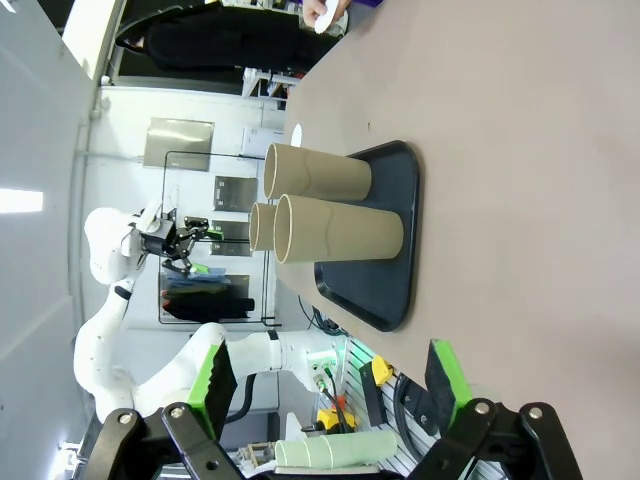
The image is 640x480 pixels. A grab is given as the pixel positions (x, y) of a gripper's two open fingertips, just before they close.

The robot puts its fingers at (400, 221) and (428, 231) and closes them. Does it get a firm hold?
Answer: No

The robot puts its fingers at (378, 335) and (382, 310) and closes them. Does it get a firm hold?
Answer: Yes

